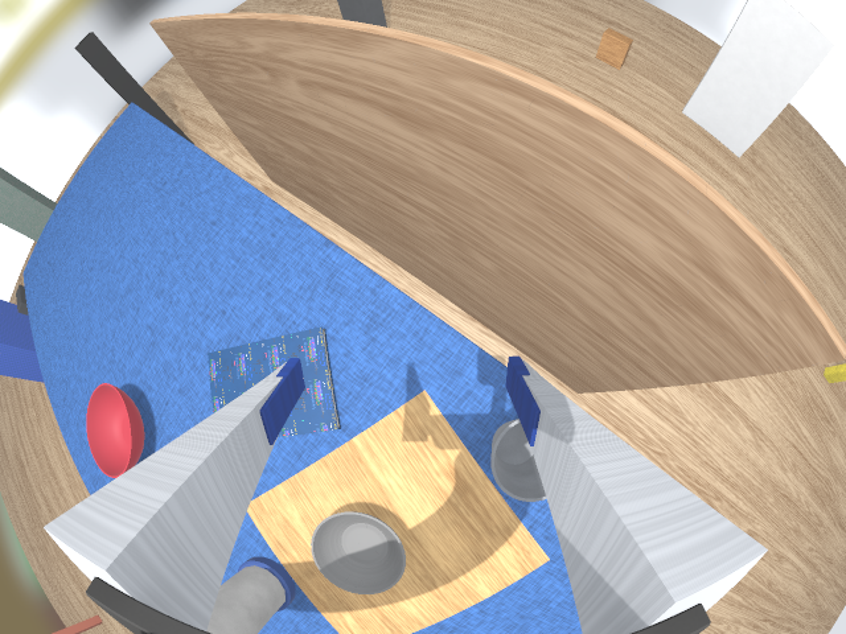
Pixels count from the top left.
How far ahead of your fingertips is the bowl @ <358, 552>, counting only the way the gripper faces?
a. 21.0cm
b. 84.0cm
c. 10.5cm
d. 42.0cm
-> c
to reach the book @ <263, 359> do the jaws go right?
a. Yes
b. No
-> b
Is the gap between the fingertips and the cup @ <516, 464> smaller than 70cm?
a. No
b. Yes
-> b
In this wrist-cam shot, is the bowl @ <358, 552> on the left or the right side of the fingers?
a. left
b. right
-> a
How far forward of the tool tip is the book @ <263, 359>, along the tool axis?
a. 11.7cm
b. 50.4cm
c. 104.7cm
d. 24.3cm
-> d
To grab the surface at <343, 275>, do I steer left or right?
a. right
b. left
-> b
